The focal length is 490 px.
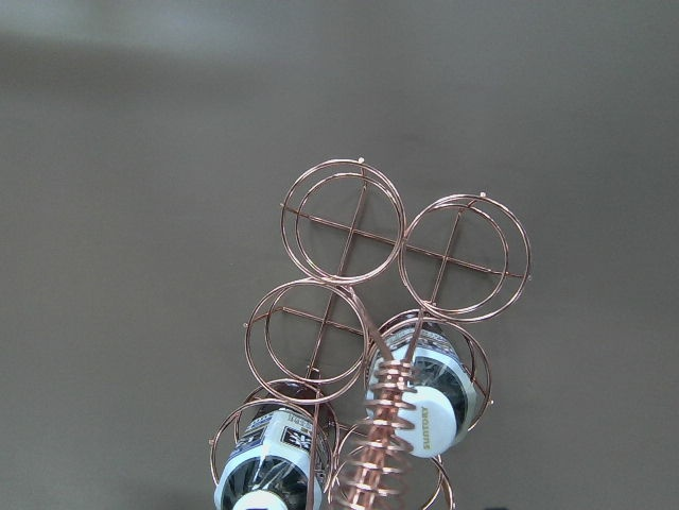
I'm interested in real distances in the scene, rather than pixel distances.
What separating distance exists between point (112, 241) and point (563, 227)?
0.43 m

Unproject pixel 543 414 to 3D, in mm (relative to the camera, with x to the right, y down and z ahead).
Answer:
(185, 142, 447)

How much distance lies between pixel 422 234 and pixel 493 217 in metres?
0.07

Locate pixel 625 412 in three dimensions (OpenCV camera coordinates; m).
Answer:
(0.255, 0.138, 0.440)

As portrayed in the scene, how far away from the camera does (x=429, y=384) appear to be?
32.5 cm

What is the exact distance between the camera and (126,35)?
0.48m

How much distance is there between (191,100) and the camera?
47.6cm

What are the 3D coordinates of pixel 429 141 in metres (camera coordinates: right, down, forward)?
(0.082, -0.107, 0.453)

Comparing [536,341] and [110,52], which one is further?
[110,52]

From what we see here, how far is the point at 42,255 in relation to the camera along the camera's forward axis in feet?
1.62

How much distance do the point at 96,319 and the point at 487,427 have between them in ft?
1.28

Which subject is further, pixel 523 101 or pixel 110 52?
pixel 110 52

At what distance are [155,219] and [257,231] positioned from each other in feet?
0.34

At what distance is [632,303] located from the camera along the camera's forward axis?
437 millimetres

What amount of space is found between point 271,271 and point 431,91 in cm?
22.3

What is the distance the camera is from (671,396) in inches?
17.14

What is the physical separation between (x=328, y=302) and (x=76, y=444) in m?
0.29

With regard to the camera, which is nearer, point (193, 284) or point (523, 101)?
point (523, 101)

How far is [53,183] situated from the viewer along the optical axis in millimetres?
492

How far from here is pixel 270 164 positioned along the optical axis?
469 millimetres

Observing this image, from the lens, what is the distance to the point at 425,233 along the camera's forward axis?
1.495ft
